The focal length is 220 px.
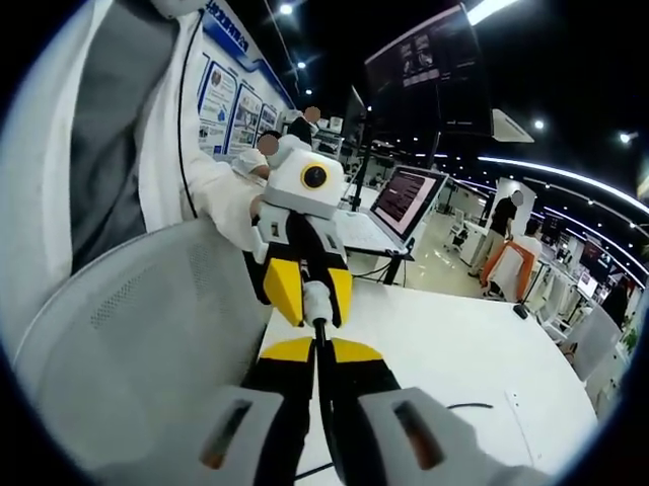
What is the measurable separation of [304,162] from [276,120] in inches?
164.73

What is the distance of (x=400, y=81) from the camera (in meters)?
0.524

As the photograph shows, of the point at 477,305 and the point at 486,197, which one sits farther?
the point at 486,197

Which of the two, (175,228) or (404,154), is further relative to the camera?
(404,154)

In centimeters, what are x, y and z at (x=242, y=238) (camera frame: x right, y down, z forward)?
(-10.7, -0.8, 26.7)

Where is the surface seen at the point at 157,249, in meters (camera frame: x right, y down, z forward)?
(-0.193, 0.006, 0.193)

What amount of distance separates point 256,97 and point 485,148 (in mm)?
4786

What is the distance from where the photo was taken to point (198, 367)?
22.2 cm

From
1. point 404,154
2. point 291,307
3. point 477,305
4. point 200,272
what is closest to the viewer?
point 291,307

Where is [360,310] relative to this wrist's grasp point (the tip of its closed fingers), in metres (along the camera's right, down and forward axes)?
(0.089, 0.109, 0.405)

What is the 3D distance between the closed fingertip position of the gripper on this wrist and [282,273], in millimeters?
56

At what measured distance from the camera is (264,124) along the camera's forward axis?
10.061 ft

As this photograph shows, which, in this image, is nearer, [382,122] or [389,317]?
[389,317]

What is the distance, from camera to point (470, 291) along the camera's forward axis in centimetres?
242.4

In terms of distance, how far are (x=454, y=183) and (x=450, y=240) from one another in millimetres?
1686

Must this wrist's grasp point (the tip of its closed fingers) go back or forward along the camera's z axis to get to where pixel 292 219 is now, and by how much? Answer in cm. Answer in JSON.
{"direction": "forward", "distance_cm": 8.7}

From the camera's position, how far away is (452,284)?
2.556m

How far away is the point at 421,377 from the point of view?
346 mm

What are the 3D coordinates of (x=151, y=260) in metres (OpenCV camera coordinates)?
(-0.195, 0.019, 0.183)

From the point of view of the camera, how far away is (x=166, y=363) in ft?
0.571

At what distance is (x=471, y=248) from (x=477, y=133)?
12.713 feet

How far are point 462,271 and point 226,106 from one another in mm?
4188

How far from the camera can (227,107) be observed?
1.895 m

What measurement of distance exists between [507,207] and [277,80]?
422.9 cm

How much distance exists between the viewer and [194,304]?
0.245 metres

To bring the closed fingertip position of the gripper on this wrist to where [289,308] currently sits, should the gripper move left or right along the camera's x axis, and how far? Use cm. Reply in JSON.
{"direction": "left", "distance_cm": 2.6}

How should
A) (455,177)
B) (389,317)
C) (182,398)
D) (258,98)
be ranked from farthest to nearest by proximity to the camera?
(455,177), (258,98), (389,317), (182,398)
